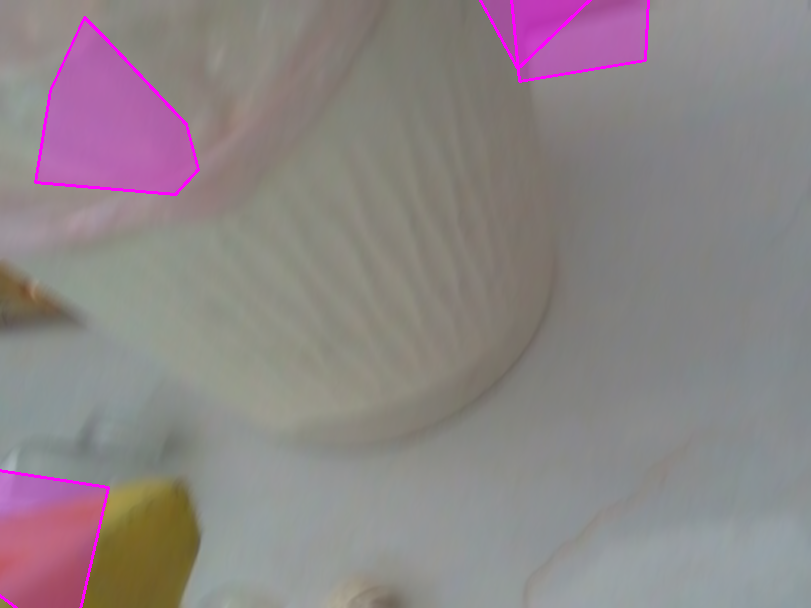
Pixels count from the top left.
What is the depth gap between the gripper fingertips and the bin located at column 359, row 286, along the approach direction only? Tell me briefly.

I'd say 5.3 inches.

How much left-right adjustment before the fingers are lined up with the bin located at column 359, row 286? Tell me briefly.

From here, 2.1 inches left.

